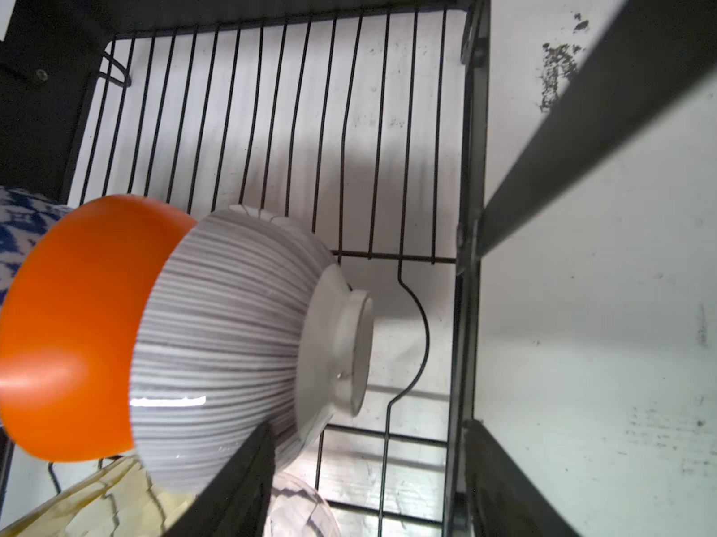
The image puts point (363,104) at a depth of 20.1 centimetres.
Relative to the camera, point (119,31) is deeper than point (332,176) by 5.4 centimetres.
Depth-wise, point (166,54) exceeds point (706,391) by 9.3 centimetres.
